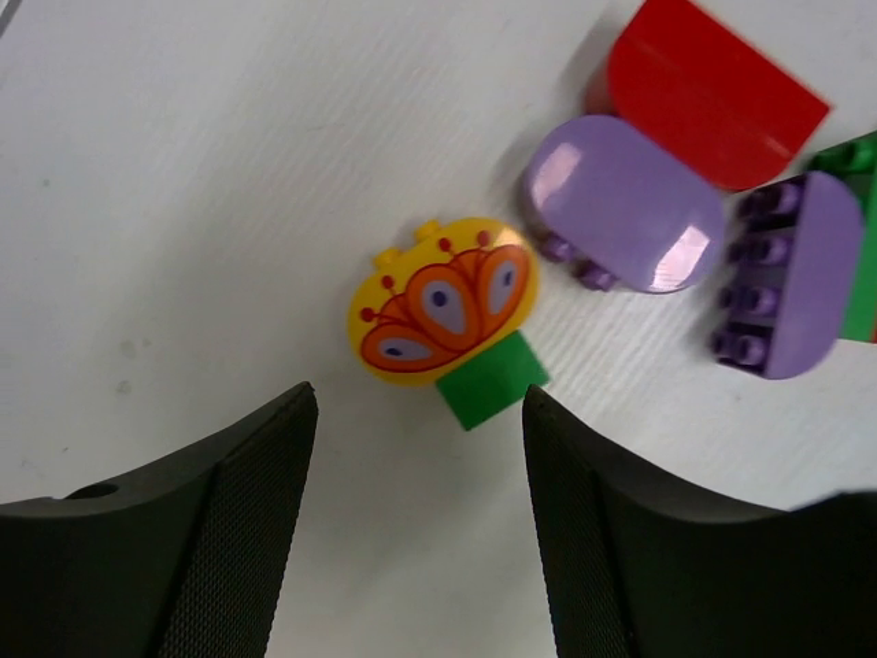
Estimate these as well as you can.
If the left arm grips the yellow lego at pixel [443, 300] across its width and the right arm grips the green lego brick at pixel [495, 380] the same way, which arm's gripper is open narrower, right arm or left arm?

Right arm

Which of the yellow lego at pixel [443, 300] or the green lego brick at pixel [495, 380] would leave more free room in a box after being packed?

The green lego brick

